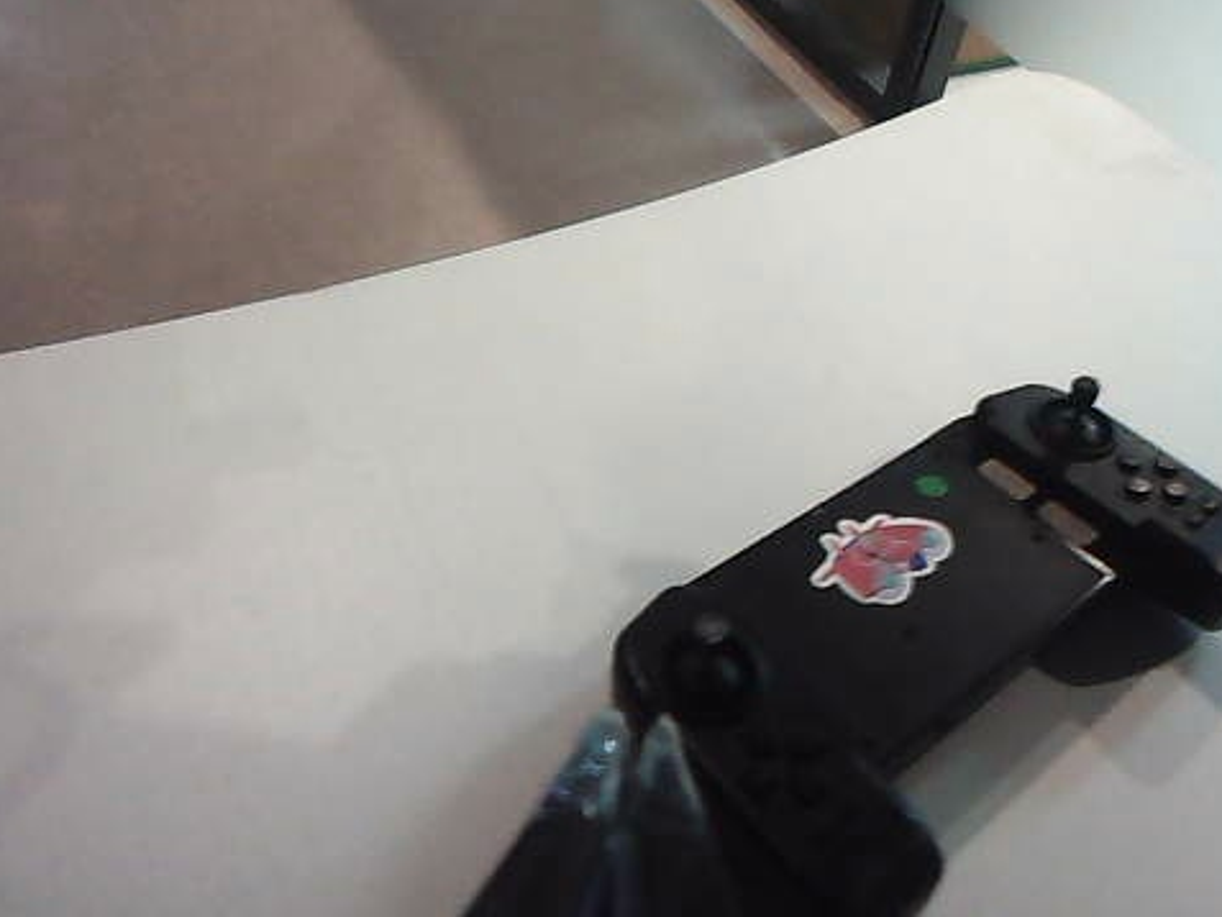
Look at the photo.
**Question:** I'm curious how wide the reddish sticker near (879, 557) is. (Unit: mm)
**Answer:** 38mm

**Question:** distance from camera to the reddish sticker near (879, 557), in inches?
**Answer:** 14.2in

